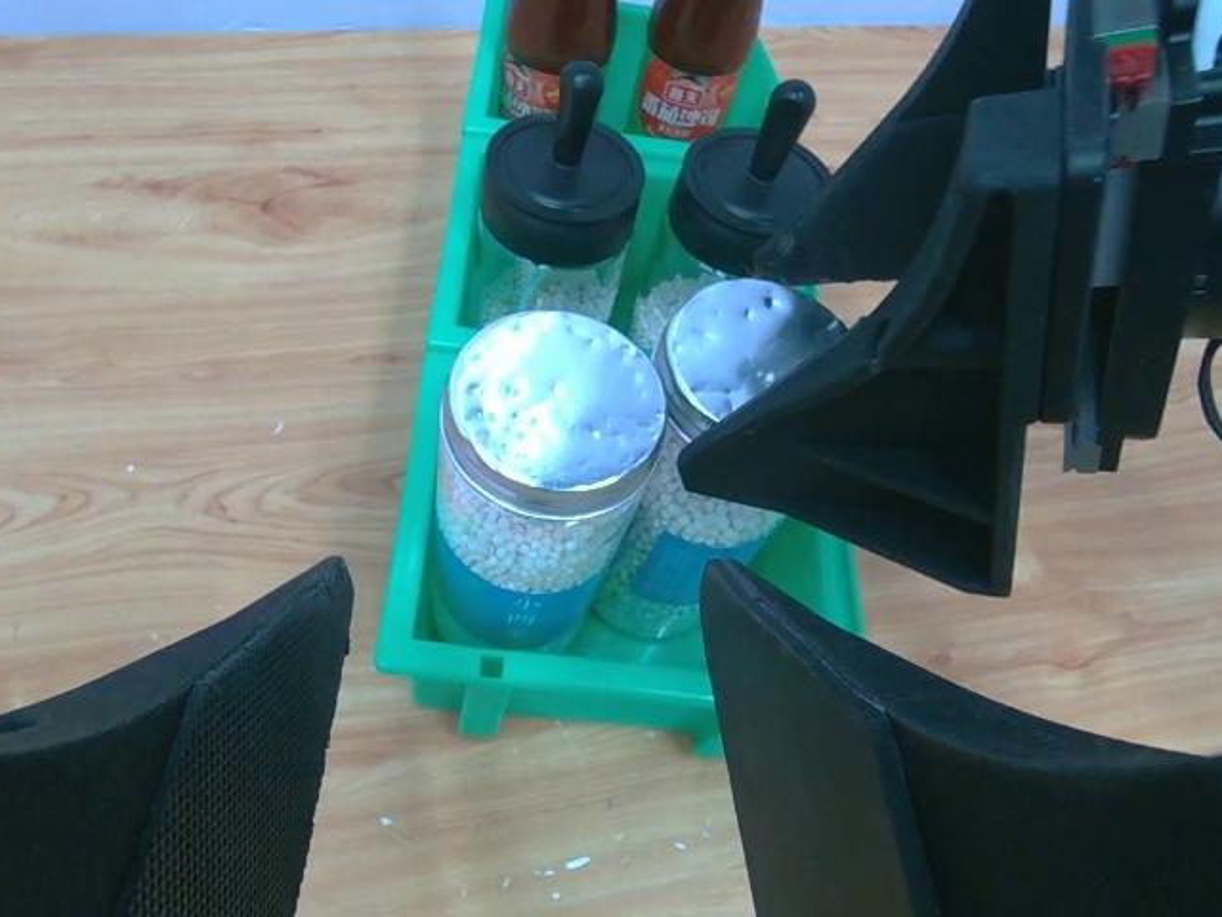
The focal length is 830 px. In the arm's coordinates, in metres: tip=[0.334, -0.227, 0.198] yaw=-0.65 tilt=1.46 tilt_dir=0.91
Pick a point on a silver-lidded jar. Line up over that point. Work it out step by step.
Silver-lidded jar: at (556, 396)
Where the gripper would land: (475, 791)
Error right in the image ≈ 0.010 m
Error up in the image ≈ 0.061 m
Image right, in the arm's axes = (cos(yaw), sin(yaw)) = (cos(-0.65), sin(-0.65)) = (0.796, -0.605)
Image up, in the arm's axes = (-sin(yaw), cos(yaw)) = (0.605, 0.796)
Move = error right * image right + error up * image up = 0.010 * (0.796, -0.605) + 0.061 * (0.605, 0.796) = (0.045, 0.043) m
Target = tip + move = (0.334, -0.227) + (0.045, 0.043) = (0.379, -0.184) m
Distance to move = sqrt(0.045^2 + 0.043^2) = 0.062 m
Lined up before moving (within 0.02 m)? 0.062 >= 0.02, so no
